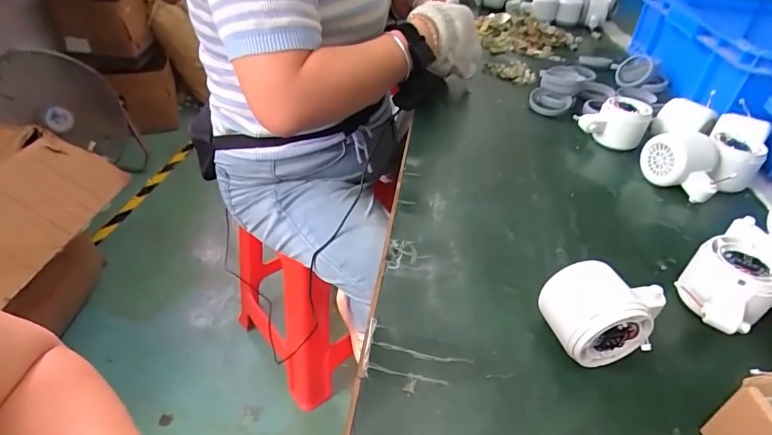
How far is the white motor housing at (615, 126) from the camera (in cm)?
56.9
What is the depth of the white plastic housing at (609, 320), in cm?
30.6
